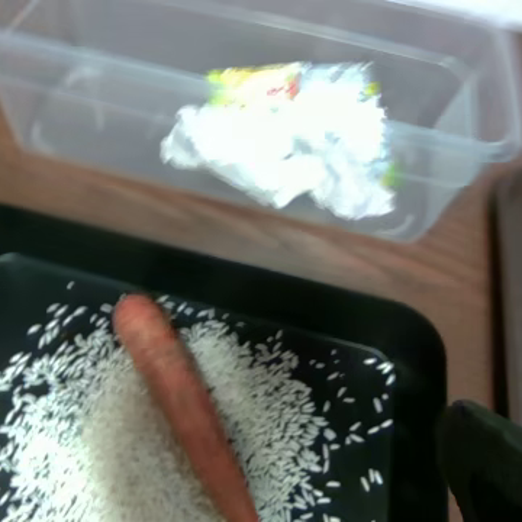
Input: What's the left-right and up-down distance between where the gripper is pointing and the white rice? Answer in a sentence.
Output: Shift 5.7cm to the left and 10.9cm down.
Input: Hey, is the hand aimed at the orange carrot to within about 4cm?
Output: no
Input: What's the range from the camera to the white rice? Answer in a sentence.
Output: The white rice sits about 23.4cm away.
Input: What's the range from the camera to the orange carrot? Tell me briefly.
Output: Maybe 22.5cm.
